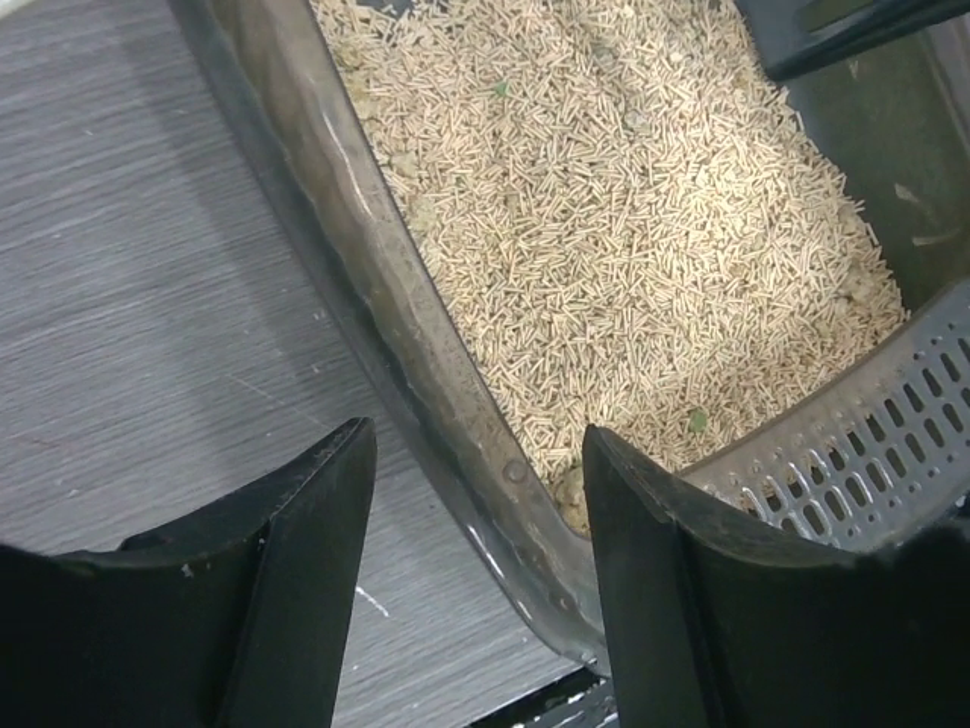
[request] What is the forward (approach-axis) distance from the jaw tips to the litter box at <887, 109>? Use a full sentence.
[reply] The gripper's remaining advance to be level with the litter box at <887, 109> is 6.6 inches.
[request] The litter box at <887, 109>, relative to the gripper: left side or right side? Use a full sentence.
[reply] From the hand's current position, the litter box at <887, 109> is to the right.
